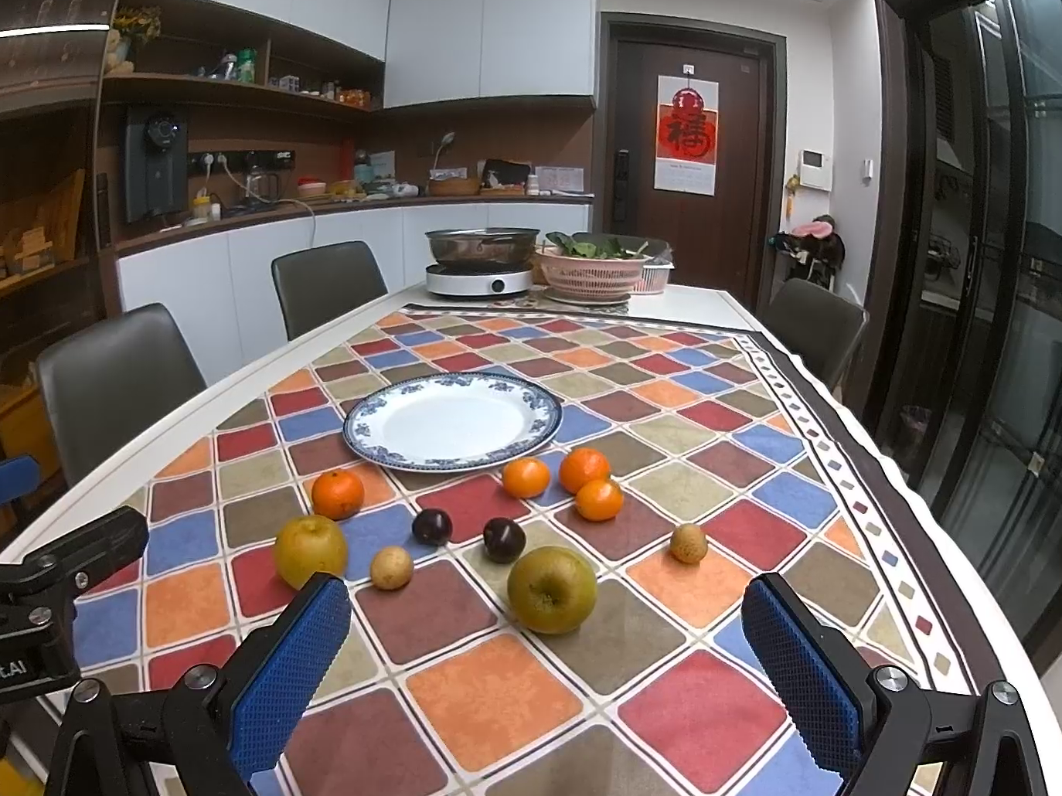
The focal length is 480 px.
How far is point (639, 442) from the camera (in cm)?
45.2
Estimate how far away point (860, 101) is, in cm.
140.5
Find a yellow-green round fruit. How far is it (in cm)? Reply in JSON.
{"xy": [309, 545], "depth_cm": 24.6}
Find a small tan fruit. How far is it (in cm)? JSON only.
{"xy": [687, 545], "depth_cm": 29.3}
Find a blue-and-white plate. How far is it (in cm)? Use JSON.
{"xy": [443, 423], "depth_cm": 46.8}
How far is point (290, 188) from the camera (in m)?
1.623
